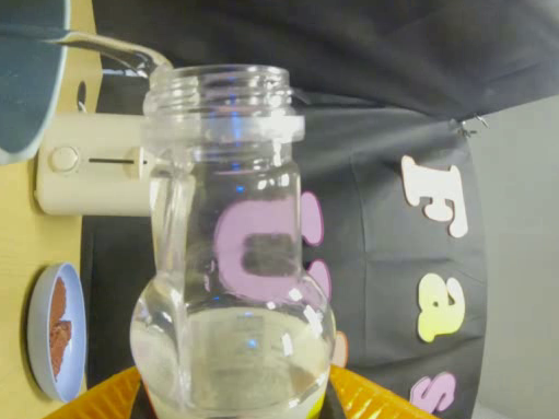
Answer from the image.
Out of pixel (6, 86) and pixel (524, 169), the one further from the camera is pixel (524, 169).
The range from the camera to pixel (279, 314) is ten centimetres.
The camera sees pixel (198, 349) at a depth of nine centimetres.
